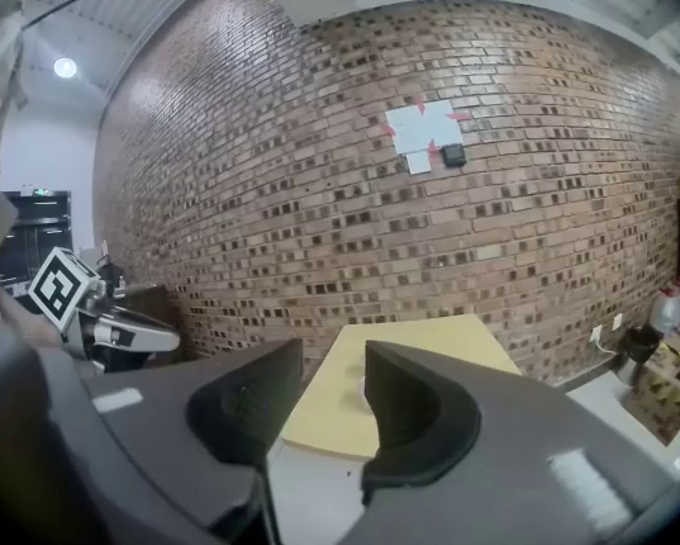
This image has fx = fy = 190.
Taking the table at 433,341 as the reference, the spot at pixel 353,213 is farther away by 14.9 centimeters.
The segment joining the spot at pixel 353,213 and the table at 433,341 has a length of 60.9 centimeters.
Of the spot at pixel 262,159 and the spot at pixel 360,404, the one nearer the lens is the spot at pixel 360,404.
